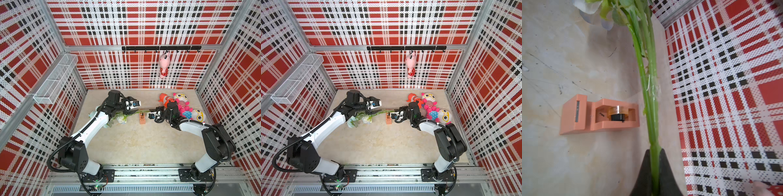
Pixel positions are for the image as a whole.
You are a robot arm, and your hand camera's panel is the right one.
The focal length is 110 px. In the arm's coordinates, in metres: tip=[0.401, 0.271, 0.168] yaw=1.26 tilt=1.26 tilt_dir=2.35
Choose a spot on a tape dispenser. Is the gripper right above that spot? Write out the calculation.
Tape dispenser: pixel (598, 116)
Where the gripper would land: (574, 162)
Gap right in the image ≈ 0.002 m
Gap up in the image ≈ 0.064 m
Image right, in the arm's axes = (cos(yaw), sin(yaw)) = (cos(1.26), sin(1.26)) = (0.306, 0.952)
Image up, in the arm's axes = (-sin(yaw), cos(yaw)) = (-0.952, 0.306)
Move = gap right × image right + gap up × image up = 0.002 × (0.306, 0.952) + 0.064 × (-0.952, 0.306) = (-0.060, 0.021) m
Goal = tip + move = (0.401, 0.271) + (-0.060, 0.021) = (0.341, 0.292) m
Distance to move = √((-0.060)² + 0.021²) = 0.064 m
Lined up (within 0.02 m)? 0.064 ≥ 0.02, so no
